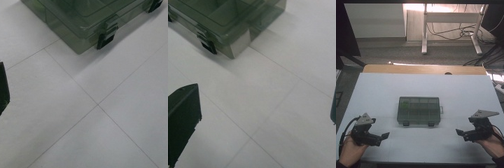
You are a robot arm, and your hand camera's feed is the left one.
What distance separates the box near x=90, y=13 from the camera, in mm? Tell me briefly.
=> The estimated depth of the box near x=90, y=13 from the camera is 177 millimetres.
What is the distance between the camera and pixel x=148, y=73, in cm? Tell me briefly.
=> The distance between the lens and pixel x=148, y=73 is 20.3 centimetres.
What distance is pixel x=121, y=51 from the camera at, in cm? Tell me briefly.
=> Pixel x=121, y=51 has a depth from the camera of 21.3 centimetres.
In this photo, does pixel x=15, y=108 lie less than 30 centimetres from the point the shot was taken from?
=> yep
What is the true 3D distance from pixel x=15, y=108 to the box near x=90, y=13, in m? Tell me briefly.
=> Pixel x=15, y=108 and the box near x=90, y=13 are 0.125 metres apart.
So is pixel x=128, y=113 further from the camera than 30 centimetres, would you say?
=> nope
